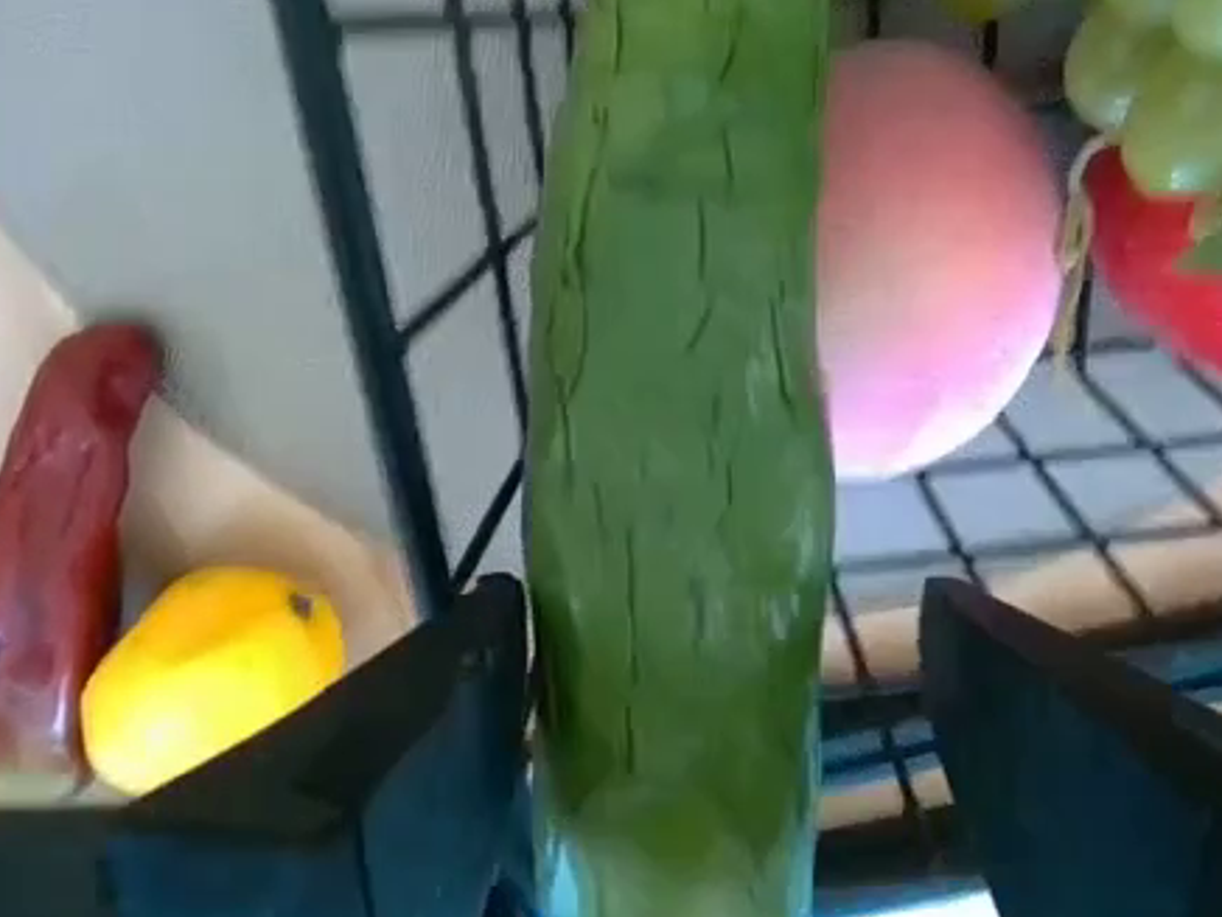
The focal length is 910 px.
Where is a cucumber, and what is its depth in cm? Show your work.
Location: (679, 455)
Edges: (528, 471), (831, 471)
Apparent size = 831 − 528 = 303 px
Actual size ≈ 3.3 cm
Distance = focal length × actual size ÷ apparent size = 910 × 3.3 ÷ 303 = 9.9 cm
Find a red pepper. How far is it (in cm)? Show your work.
Location: (46, 609)
Edges: (15, 773), (91, 328)
Apparent size = √((91 − 15)² + (773 − 328)²) = 451 px
Actual size ≈ 10.6 cm
Distance = focal length × actual size ÷ apparent size = 910 × 10.6 ÷ 451 = 21.4 cm
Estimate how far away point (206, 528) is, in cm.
23.3
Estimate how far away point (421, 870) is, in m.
0.069
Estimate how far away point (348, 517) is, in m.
0.233
